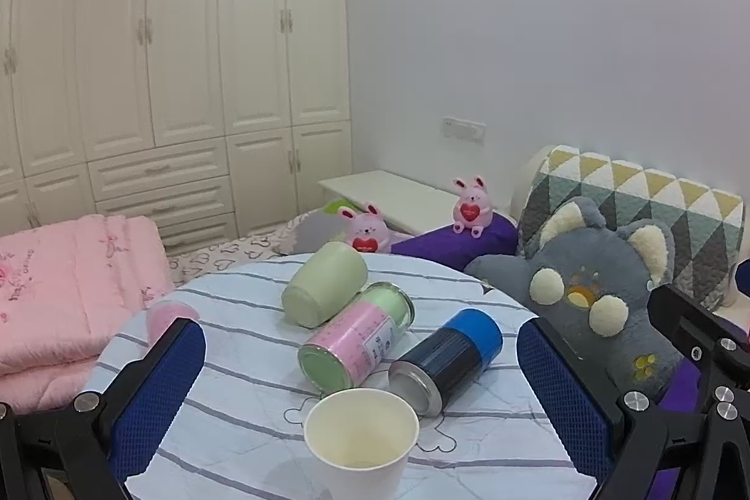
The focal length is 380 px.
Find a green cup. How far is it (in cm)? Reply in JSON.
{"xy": [324, 293], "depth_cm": 44.6}
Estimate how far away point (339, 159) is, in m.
2.374
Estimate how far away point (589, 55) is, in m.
0.986
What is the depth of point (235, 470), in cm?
25.3
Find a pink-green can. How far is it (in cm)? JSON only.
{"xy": [361, 342], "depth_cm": 34.6}
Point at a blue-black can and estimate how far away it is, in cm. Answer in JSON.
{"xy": [447, 361], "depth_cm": 30.9}
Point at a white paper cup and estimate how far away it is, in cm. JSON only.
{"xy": [361, 450], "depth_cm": 25.4}
